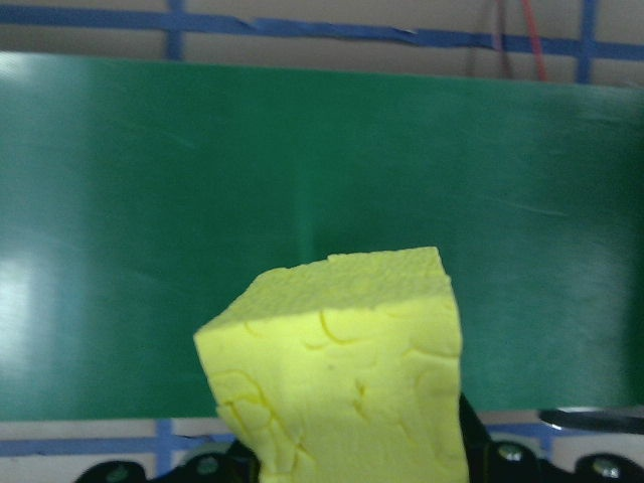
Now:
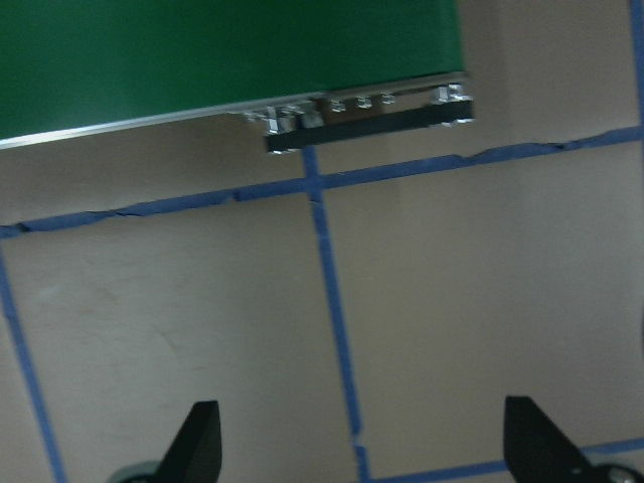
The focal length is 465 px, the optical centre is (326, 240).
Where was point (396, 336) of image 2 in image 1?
out of view
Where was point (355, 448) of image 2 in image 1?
out of view
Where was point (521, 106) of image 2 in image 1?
out of view
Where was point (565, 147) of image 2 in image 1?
out of view
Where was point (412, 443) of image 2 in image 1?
out of view
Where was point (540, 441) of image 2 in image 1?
on the gripper
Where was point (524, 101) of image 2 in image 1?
out of view
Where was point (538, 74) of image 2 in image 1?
out of view
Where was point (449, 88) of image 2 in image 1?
out of view
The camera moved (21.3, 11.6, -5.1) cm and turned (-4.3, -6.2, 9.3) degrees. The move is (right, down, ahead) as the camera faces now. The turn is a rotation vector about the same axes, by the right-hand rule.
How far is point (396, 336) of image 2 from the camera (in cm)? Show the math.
Match in image 1: out of view, so can't triangulate
Depth by eye ≈ 35.7 cm
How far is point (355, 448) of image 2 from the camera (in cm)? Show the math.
Match in image 1: out of view, so can't triangulate
Depth by eye ≈ 37.3 cm
